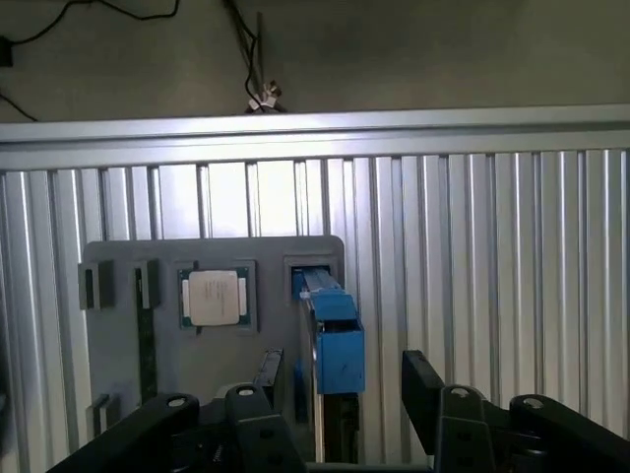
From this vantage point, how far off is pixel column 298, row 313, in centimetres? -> About 31.1 centimetres
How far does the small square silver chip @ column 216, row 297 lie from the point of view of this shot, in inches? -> About 11.6 inches
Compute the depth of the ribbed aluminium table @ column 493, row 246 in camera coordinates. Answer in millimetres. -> About 327 millimetres
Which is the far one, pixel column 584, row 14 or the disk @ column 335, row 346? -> Pixel column 584, row 14
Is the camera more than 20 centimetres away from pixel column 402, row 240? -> Yes
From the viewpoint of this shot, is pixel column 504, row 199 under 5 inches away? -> No
